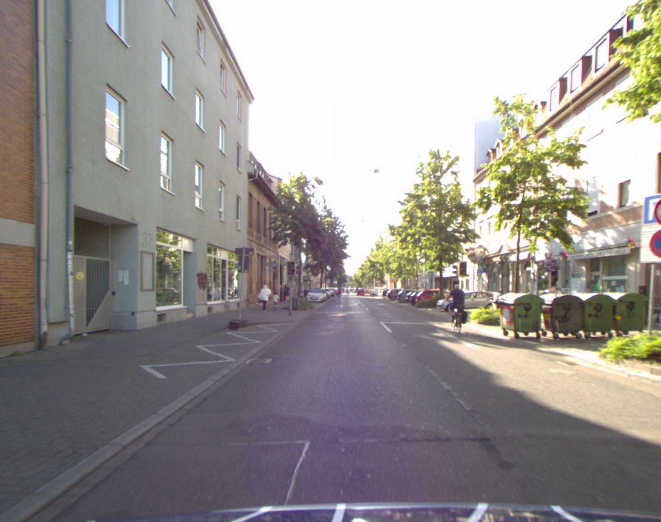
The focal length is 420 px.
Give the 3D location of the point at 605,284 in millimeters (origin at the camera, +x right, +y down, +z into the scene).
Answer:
(13411, 1207, 19985)

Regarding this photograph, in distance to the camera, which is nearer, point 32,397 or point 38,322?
point 32,397

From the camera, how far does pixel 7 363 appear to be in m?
7.94

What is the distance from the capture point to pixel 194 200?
57.6 feet

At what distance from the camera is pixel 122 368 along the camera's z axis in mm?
8076

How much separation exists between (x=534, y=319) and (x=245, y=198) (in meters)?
18.5

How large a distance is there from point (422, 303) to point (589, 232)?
1377 cm

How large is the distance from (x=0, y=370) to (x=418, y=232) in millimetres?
31905

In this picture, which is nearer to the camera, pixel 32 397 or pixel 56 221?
pixel 32 397

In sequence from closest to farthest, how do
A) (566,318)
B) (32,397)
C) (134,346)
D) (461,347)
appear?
(32,397) < (134,346) < (461,347) < (566,318)

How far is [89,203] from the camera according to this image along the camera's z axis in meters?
10.4

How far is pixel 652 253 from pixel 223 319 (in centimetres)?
1536

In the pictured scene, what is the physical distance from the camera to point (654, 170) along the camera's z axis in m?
17.2

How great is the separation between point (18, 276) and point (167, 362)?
325cm

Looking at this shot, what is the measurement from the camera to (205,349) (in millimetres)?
11011

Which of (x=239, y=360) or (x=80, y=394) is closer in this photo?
(x=80, y=394)

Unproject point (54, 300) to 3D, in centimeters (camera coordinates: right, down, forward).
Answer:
(-588, 87, 907)

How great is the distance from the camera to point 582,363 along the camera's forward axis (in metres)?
9.25

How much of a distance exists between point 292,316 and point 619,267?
53.3ft

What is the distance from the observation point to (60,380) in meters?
7.07

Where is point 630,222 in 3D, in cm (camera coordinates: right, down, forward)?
(1339, -167, 1845)

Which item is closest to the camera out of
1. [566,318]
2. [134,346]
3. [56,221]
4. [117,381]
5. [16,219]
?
[117,381]

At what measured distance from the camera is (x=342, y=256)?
53352 mm
